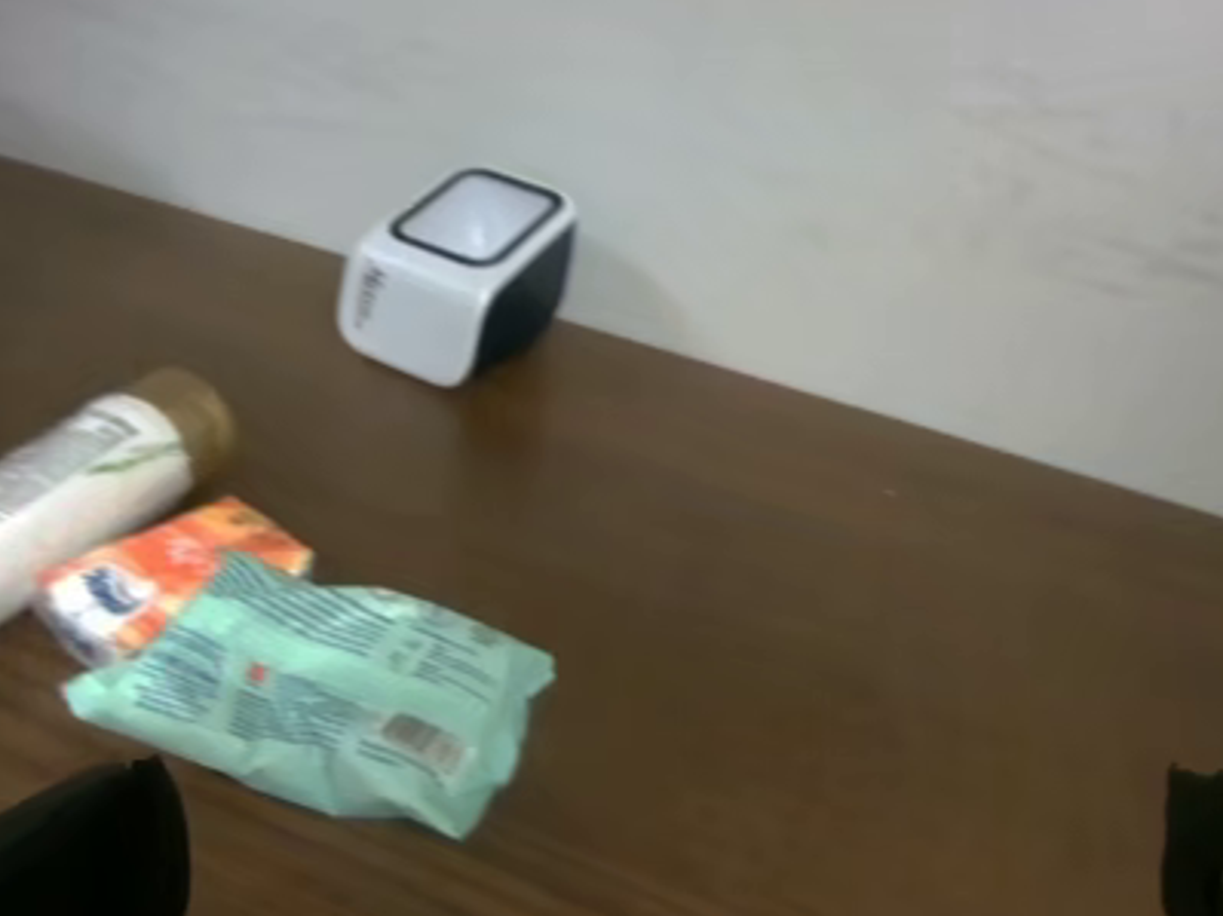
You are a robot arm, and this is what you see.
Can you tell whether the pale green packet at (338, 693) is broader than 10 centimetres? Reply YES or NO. NO
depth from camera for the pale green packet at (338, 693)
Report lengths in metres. Looks like 0.290 metres.
